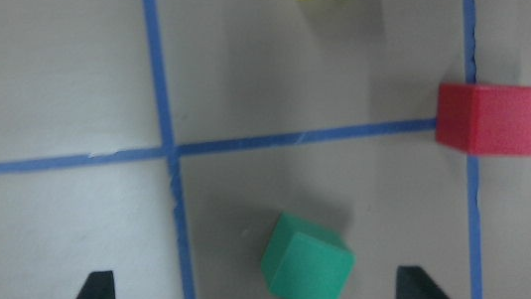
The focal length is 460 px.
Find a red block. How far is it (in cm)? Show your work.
Location: (481, 119)
Endpoints: (482, 154), (485, 86)
Span in pixels = sqrt((485 - 482)^2 + (154 - 86)^2) = 68 px
True span: about 4.7 cm
Depth = focal length * true span / span in pixels = 460 * 4.7 / 68 = 31.8 cm
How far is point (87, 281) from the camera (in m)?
0.14
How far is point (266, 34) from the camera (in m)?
0.35
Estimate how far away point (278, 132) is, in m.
0.36
